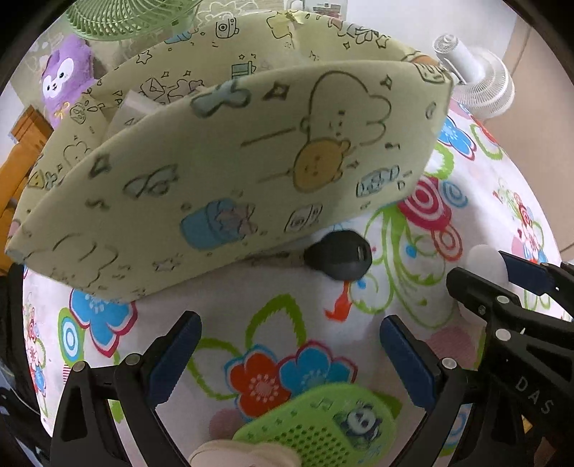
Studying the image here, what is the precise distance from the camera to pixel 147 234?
0.07m

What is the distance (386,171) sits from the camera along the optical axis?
84mm

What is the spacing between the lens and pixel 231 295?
12.1cm

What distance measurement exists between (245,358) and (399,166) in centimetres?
12.3

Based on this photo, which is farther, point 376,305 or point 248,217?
point 376,305

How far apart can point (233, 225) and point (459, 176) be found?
198 millimetres

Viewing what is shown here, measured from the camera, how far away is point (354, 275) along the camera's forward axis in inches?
4.75

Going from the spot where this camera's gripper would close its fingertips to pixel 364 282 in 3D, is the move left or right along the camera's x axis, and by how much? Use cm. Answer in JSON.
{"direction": "right", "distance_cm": 4.4}

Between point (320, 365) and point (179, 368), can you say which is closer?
point (179, 368)

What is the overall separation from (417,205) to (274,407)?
0.529 ft

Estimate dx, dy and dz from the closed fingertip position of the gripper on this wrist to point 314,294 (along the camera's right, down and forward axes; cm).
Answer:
(1.4, -1.1, -1.0)

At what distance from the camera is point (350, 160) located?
0.07 m

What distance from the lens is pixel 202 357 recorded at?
0.11m

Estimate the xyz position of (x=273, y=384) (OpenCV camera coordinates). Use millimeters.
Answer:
(-8, 72, 103)

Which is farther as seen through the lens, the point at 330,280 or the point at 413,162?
the point at 330,280

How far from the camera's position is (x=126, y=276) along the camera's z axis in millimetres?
83

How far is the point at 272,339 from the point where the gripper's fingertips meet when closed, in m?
0.02

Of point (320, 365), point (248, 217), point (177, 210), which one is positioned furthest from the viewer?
point (320, 365)

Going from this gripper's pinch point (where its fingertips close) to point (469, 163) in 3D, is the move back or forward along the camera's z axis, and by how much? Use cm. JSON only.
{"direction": "forward", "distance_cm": 2.6}

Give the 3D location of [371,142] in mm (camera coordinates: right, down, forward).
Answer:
(27, -36, 64)

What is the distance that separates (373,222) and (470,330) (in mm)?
105

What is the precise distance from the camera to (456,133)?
173mm

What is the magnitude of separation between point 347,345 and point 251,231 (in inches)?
3.08

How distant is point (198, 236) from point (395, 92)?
0.275ft

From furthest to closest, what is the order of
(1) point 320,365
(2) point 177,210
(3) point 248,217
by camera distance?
(1) point 320,365
(3) point 248,217
(2) point 177,210

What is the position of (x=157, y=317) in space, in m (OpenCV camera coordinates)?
(-0.083, 0.042, 0.117)

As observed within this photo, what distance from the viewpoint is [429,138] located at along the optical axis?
0.229 ft
